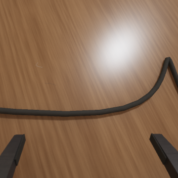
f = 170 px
Tell me the distance between the camera and the spot at pixel (5, 136). 120 millimeters
Tell me the distance between the camera and the spot at pixel (55, 20). 172 millimeters
Tell me the distance between the camera and the spot at pixel (122, 53). 179 millimeters
Tell me the distance between the camera and the spot at pixel (170, 16). 221 millimeters
Tell me the distance between the camera and the spot at pixel (161, 8). 223 millimeters
Tell me the distance between the camera and the spot at pixel (71, 143). 131 millimeters
